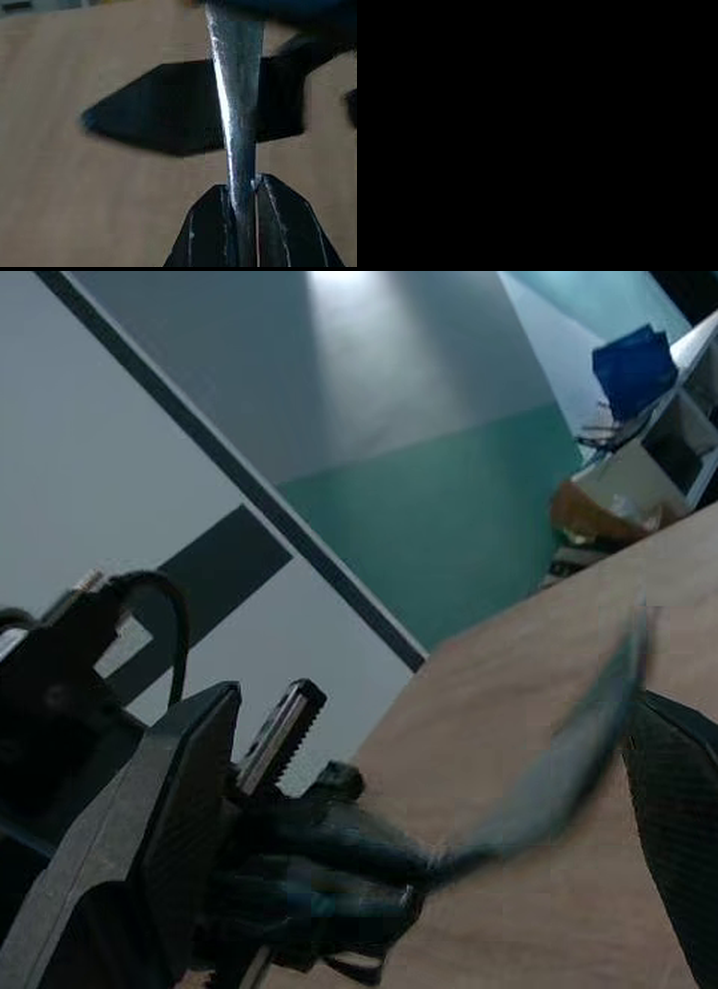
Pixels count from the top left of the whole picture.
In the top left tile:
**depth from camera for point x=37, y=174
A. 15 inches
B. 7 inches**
A

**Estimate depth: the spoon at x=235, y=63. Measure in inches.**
4 inches

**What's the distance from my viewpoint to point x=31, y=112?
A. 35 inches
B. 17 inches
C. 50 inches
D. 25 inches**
B

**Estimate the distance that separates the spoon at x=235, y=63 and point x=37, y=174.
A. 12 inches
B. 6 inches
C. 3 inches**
A

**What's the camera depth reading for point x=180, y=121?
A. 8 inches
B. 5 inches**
B

